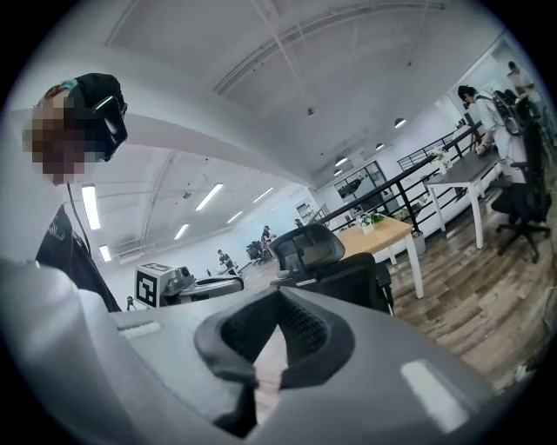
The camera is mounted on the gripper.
[request] How much distance separates the camera from pixel (175,165) (m)?
[reply] 2.52
[request] Taking the headrest near (310,248) as the reference, how far behind it is pixel (233,104) in depth (m)?
[reply] 1.37
[request] What's the range from the camera to pixel (204,136) (m)?
[reply] 0.91
[request] Estimate the distance between the camera and pixel (244,171). Measure in m.
[reply] 4.67
[request] Does pixel (389,295) or pixel (232,222) sit farther from the camera?
[reply] pixel (232,222)
[request] Pixel (364,243) — depth (m)?
[reply] 1.03
